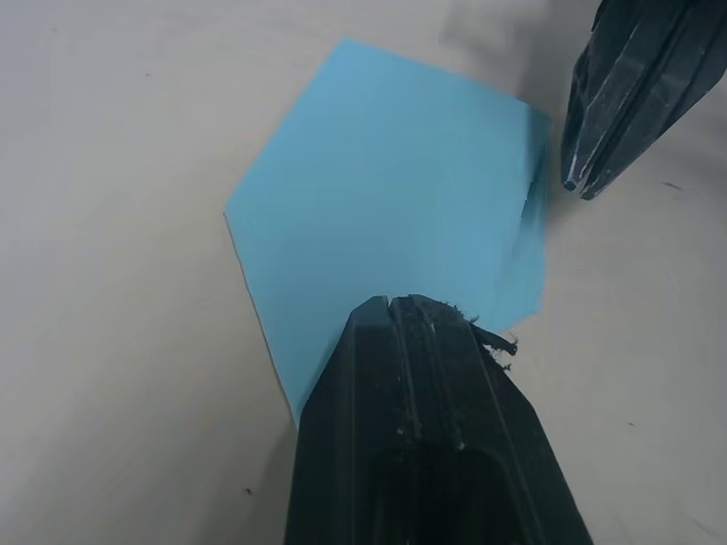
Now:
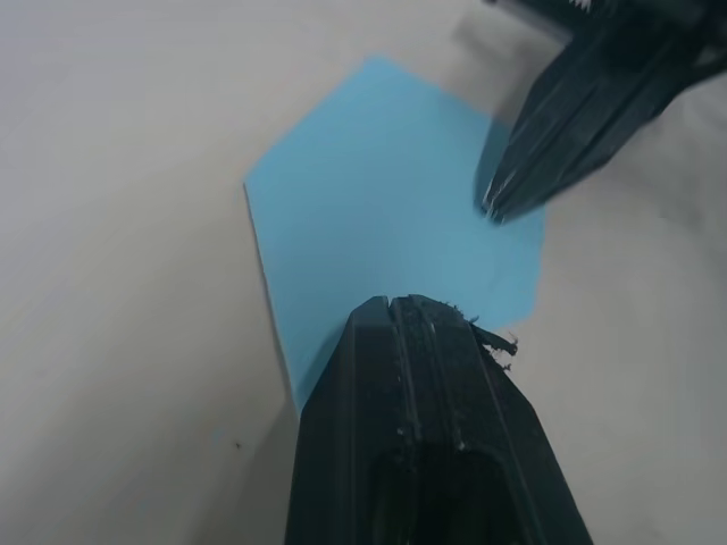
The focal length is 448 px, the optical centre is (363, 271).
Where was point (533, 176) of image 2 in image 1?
moved
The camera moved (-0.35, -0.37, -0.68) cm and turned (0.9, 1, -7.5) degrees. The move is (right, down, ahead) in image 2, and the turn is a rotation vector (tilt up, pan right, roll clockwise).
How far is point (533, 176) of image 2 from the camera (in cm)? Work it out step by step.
In image 1: it moved, so can't triangulate
Depth by eye ≈ 12.1 cm
